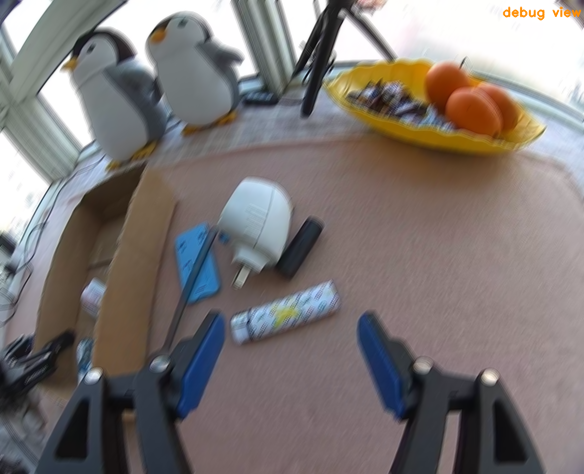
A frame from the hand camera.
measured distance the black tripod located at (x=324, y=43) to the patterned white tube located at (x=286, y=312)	317 mm
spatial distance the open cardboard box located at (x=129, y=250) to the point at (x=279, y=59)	365 mm
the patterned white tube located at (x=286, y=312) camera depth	171 mm
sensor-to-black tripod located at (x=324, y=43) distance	243 mm
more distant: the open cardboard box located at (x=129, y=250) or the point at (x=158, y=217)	the point at (x=158, y=217)
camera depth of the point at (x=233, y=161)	297 mm
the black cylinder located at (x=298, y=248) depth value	193 mm
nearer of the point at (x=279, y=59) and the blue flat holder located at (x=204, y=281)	the blue flat holder located at (x=204, y=281)
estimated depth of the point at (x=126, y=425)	144 mm
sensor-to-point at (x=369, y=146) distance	260 mm
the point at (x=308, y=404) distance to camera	142 mm
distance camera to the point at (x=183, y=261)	222 mm
